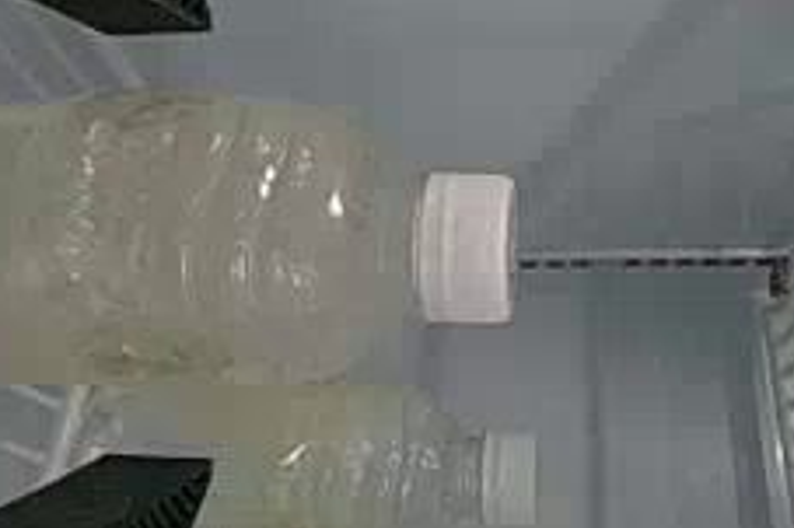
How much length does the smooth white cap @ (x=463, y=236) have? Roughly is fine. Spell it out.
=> three centimetres
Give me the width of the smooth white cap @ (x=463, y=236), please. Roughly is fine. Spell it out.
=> two centimetres
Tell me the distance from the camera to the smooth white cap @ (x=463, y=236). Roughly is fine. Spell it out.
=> fourteen centimetres
